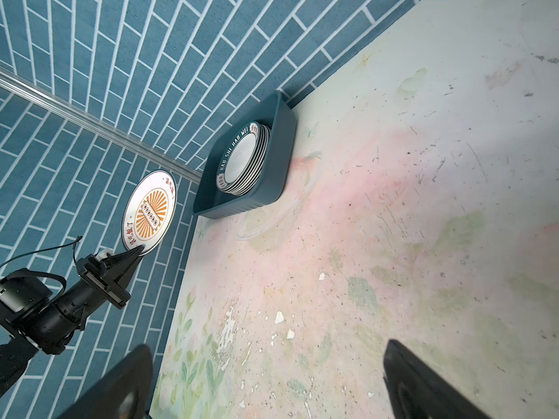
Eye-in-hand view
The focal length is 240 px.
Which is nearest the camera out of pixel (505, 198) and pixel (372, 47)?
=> pixel (505, 198)
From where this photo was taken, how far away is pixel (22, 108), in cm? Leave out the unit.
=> 62.8
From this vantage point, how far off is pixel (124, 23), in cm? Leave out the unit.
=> 48.9
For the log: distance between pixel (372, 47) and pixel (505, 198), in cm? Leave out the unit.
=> 35.0
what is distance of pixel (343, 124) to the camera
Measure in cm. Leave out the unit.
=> 43.7
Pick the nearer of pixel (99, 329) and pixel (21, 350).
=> pixel (21, 350)
